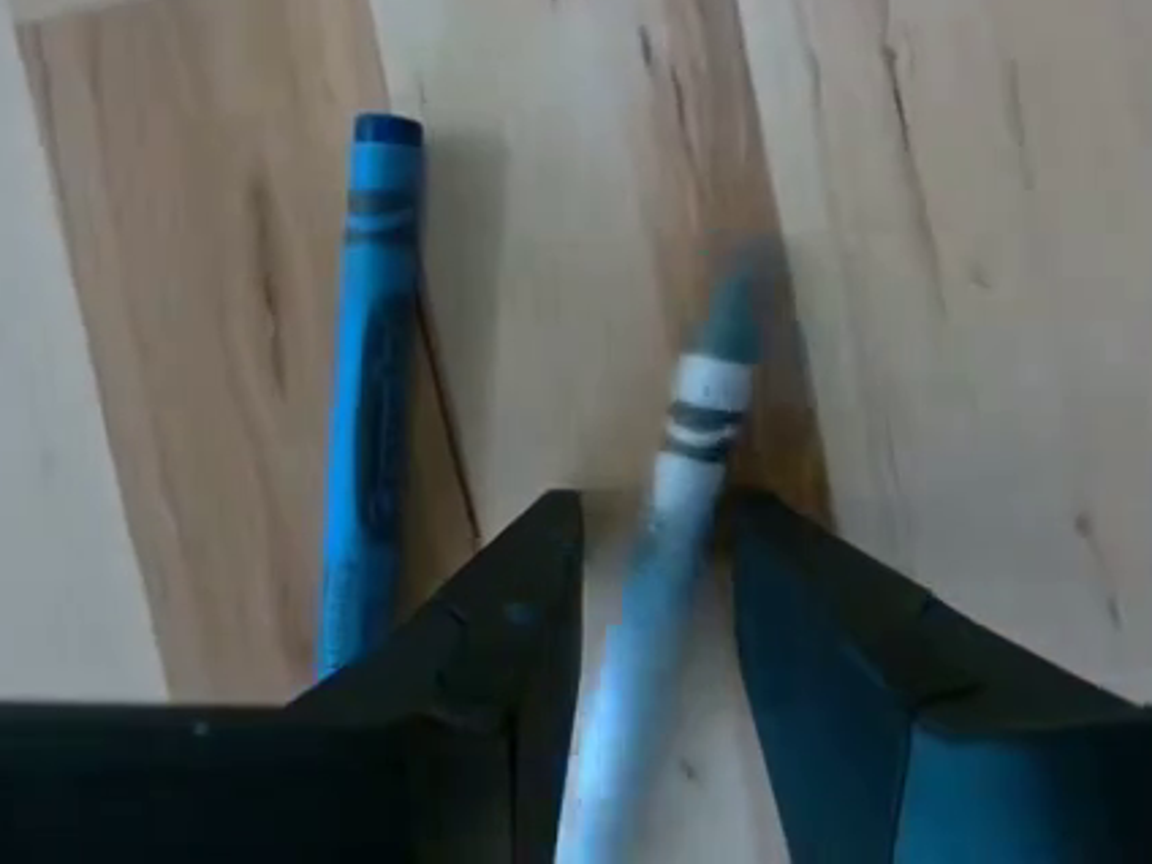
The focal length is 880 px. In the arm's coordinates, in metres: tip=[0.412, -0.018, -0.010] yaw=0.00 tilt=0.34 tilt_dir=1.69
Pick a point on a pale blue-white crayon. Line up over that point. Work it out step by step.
Pale blue-white crayon: pixel (694, 417)
Going straight down, the gripper lands at: (665, 535)
Gap right in the image ≈ 0.003 m
Gap up in the image ≈ 0.015 m
Image right, in the arm's axes = (cos(yaw), sin(yaw)) = (cos(0.00), sin(0.00)) = (1.000, 0.000)
Image up, in the arm's axes = (-sin(yaw), cos(yaw)) = (0.000, 1.000)
Move = gap right × image right + gap up × image up = 0.003 × (1.000, 0.000) + 0.015 × (0.000, 1.000) = (0.003, 0.015) m
Goal = tip + move = (0.412, -0.018) + (0.003, 0.015) = (0.415, -0.003) m
Length of the move = √(0.003² + 0.015²) = 0.015 m
Lined up before the move (within 0.02 m)? 0.015 < 0.02, so yes
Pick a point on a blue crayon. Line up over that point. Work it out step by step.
Blue crayon: pixel (370, 403)
Going straight down, the gripper lands at: (665, 535)
Gap right in the image ≈ -0.033 m
Gap up in the image ≈ 0.017 m
Image right, in the arm's axes = (cos(yaw), sin(yaw)) = (cos(0.00), sin(0.00)) = (1.000, 0.000)
Image up, in the arm's axes = (-sin(yaw), cos(yaw)) = (0.000, 1.000)
Move = gap right × image right + gap up × image up = -0.033 × (1.000, 0.000) + 0.017 × (0.000, 1.000) = (-0.033, 0.017) m
Goal = tip + move = (0.412, -0.018) + (-0.033, 0.017) = (0.379, -0.001) m
Length of the move = √((-0.033)² + 0.017²) = 0.037 m
Lined up before the move (within 0.02 m)? 0.037 ≥ 0.02, so no
